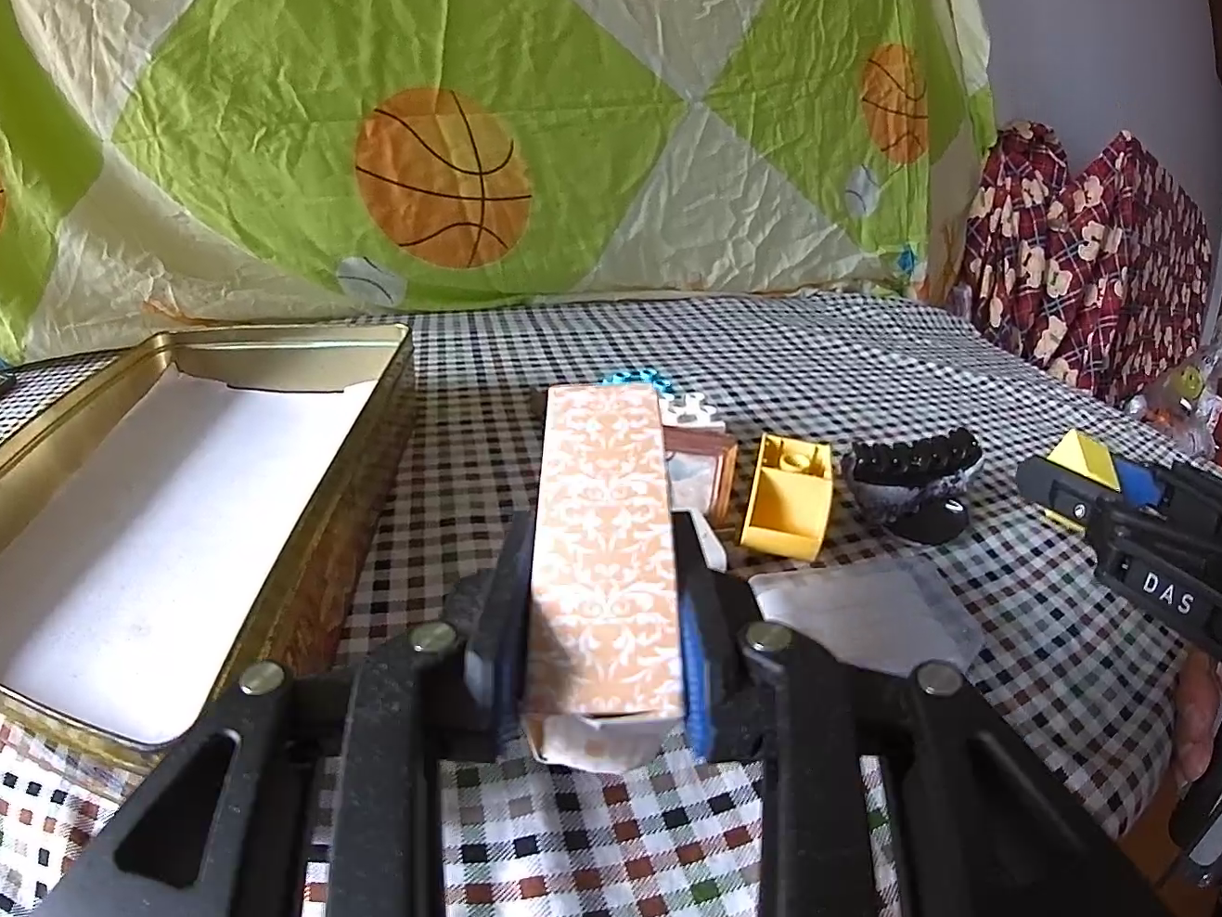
For the tall orange-patterned box located at x=603, y=695 and the gold tin located at x=299, y=612, whose distance to the camera is larger? The gold tin.
open gripper how much for the tall orange-patterned box located at x=603, y=695, in cm? About 2.5 cm.
